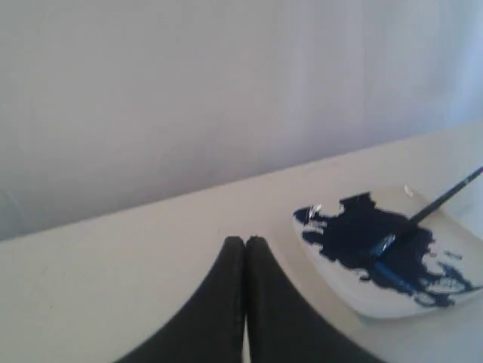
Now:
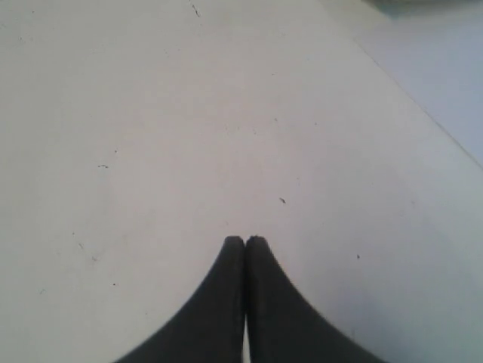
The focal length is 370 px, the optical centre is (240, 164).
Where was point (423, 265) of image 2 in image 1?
out of view
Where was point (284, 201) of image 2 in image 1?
out of view
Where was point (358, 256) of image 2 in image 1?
out of view
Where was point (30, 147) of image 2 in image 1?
out of view
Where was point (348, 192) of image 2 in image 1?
out of view
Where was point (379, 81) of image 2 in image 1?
out of view
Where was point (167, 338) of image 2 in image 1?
on the gripper
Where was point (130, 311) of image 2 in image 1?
out of view
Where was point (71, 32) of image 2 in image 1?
[102, 314]
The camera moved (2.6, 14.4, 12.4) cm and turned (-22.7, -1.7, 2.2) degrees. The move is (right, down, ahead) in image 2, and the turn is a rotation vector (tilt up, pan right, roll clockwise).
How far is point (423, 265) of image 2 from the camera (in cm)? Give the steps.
Same point in image 1: out of view, so can't triangulate
Depth by eye ≈ 20.6 cm
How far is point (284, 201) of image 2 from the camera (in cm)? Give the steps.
Same point in image 1: out of view, so can't triangulate
Depth by eye ≈ 24.4 cm
